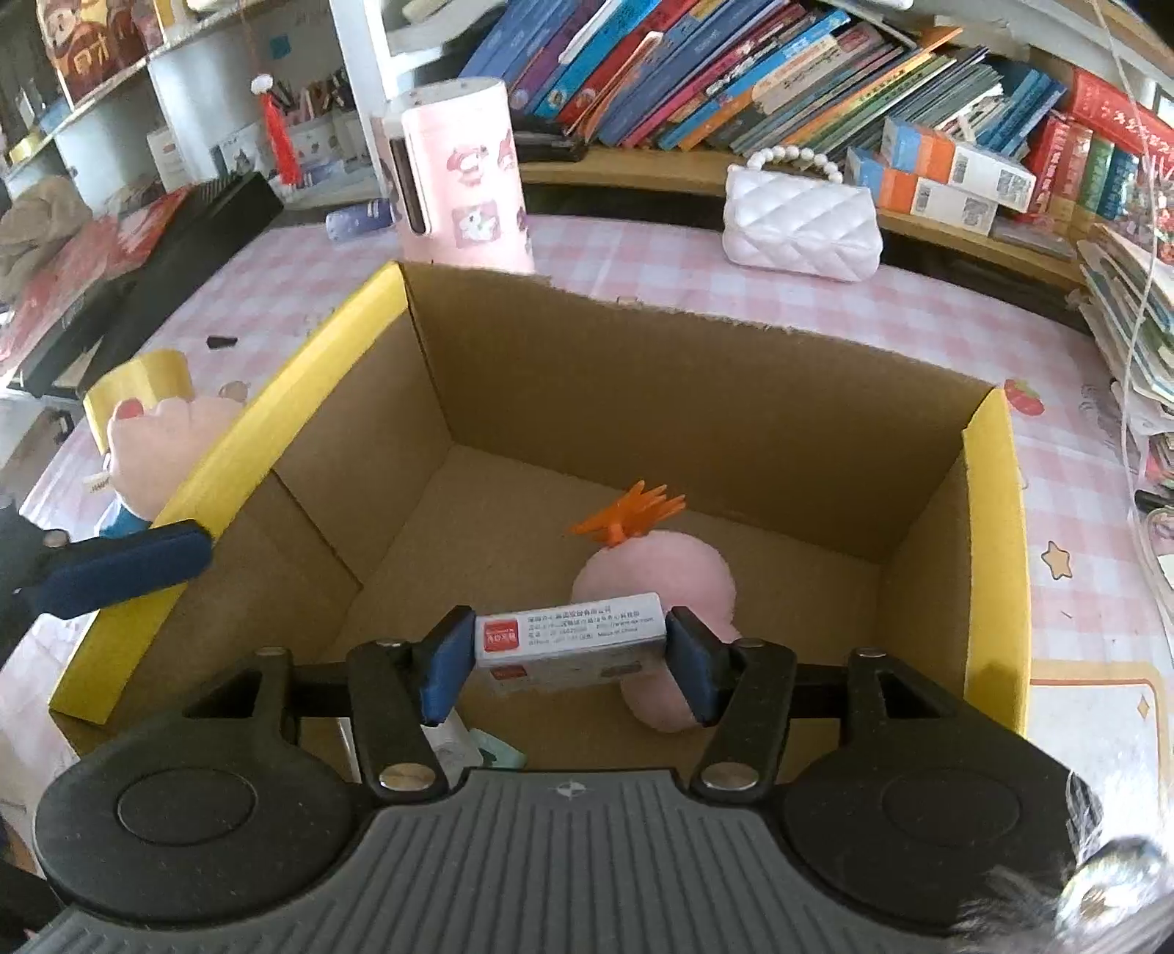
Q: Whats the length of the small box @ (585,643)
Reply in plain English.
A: Estimated 4.5 cm.
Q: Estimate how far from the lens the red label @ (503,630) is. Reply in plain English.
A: The red label @ (503,630) sits about 13.0 cm away.
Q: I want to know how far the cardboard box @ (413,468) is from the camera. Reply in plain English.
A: Maybe 26.7 cm.
